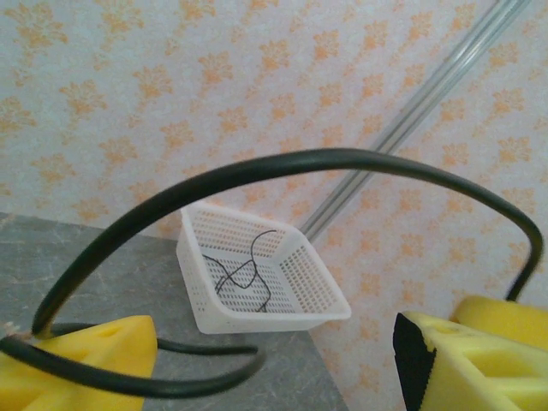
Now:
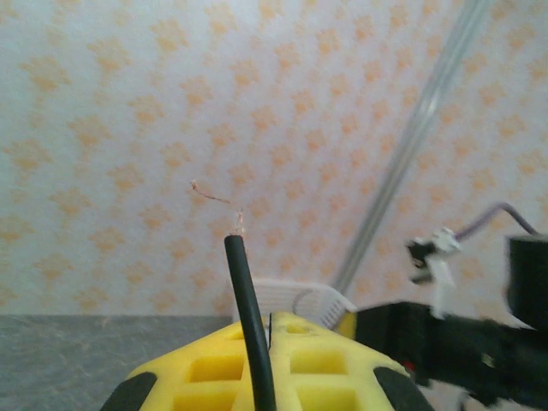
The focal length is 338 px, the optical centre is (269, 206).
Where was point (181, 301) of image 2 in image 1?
[114, 214]
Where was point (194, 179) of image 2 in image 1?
[147, 57]
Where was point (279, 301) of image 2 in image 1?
[236, 236]
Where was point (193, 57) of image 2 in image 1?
out of view
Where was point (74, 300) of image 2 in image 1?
out of view
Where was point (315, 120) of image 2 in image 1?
[333, 16]
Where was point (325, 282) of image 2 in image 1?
[294, 224]
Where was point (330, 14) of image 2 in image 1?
out of view
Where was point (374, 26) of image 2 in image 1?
out of view
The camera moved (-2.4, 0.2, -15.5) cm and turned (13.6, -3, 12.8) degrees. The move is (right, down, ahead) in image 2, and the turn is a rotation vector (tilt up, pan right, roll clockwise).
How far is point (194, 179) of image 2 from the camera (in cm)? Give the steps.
Same point in image 1: (147, 57)
Lens distortion: small
With the camera's turn undone = (147, 57) rotated by (-13.6, 3, -12.8) degrees = (154, 172)
Shift in x = 154 - 194 = -40 px
Pixels from centre = 154 - 269 = -115 px
Depth = (focal length · move right - pixels from centre · move ahead) / shift = (338 · (-2.4) - (-115) · (-15.5)) / (-40) = (-811.2 - 1782.5) / (-40) = -2593.7 / (-40) = 64.8 cm
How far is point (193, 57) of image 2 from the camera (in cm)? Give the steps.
Same point in image 1: out of view, so can't triangulate
Estimated depth ≈ 56.3 cm
